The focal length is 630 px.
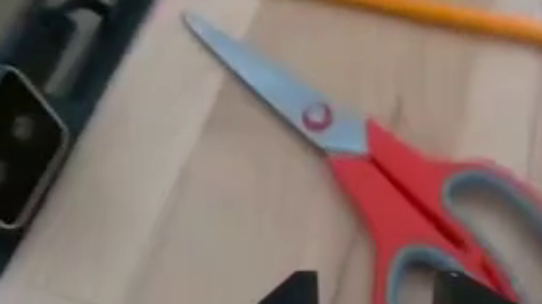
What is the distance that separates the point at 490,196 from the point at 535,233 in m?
0.019

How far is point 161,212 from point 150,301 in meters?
0.032

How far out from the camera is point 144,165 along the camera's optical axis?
0.759 ft

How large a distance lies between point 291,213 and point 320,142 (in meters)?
0.028

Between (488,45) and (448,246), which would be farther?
(488,45)

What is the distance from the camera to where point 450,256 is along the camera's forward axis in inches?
7.40

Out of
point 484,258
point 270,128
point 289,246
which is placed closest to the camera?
point 484,258

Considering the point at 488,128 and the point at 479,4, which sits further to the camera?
the point at 479,4

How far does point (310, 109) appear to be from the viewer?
226mm

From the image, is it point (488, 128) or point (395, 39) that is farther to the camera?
point (395, 39)

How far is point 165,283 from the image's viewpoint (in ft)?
0.681

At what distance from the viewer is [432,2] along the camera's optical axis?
10.03 inches

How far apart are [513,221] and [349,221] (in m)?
0.054

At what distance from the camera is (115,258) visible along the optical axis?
214mm

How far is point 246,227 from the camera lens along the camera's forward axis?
214 mm

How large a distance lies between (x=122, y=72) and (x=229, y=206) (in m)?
0.075

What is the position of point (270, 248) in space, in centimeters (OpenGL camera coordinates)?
(0.0, -3.3, -20.9)

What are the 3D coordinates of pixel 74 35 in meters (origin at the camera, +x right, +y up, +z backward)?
(-0.075, 0.044, -0.249)

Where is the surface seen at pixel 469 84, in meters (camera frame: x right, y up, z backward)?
(0.075, 0.025, -0.233)

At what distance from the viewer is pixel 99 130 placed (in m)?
0.241

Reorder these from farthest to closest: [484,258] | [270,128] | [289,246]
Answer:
[270,128]
[289,246]
[484,258]

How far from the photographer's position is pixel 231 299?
20.2 cm

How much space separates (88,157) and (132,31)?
0.196ft
